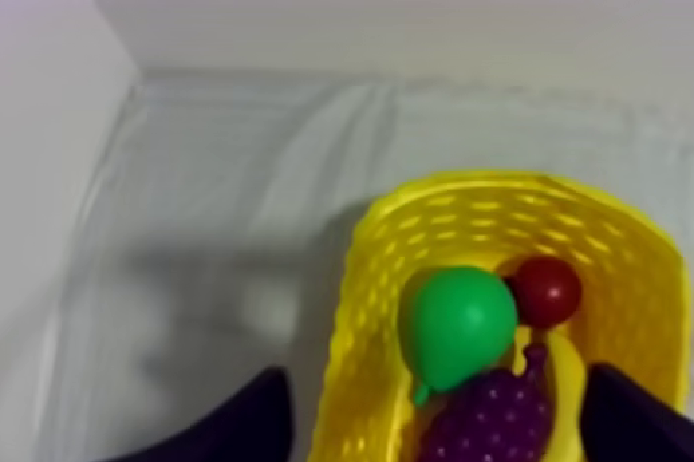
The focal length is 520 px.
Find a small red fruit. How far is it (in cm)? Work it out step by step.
Pixel: (545, 288)
Edges: (534, 257), (559, 323)
Size in pixels = sqrt((559 - 534)^2 + (323 - 257)^2) = 71 px
Physical size ≈ 4.9 cm
Depth = focal length * physical size / size in pixels = 520 * 4.9 / 71 = 35.9 cm
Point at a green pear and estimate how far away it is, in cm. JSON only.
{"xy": [458, 328], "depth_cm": 30.7}
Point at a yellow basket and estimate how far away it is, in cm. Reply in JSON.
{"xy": [363, 308], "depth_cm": 29.1}
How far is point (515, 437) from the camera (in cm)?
28.5
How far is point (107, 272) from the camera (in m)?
0.40
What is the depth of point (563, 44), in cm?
39.0
